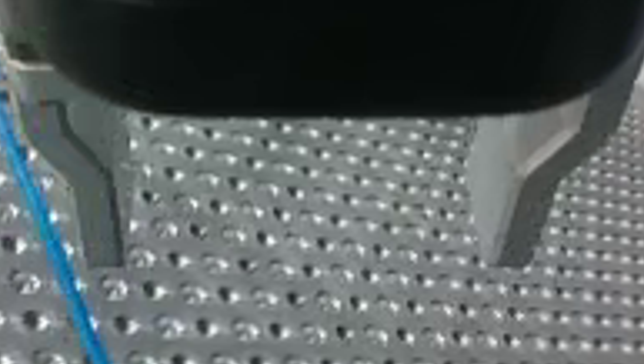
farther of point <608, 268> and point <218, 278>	Point <608, 268>
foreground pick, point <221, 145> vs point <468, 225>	Point <221, 145>
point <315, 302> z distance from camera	34.5 cm
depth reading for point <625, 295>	48.5 cm
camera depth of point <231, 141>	39.6 cm
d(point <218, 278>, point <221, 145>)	7.9 cm
